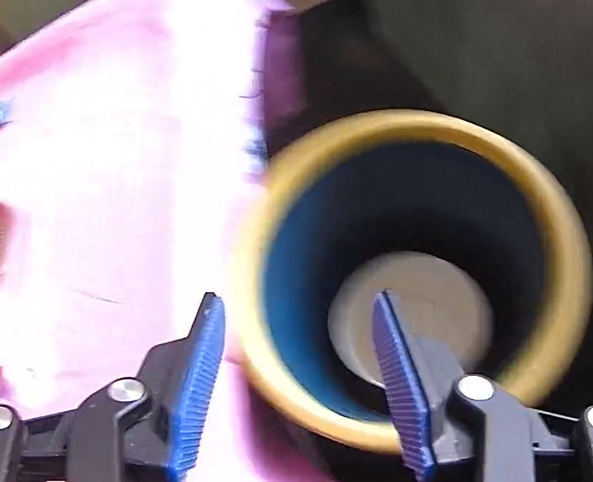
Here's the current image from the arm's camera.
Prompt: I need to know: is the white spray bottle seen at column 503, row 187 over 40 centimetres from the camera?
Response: Not visible

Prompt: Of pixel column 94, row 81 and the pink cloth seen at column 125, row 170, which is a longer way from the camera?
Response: Pixel column 94, row 81

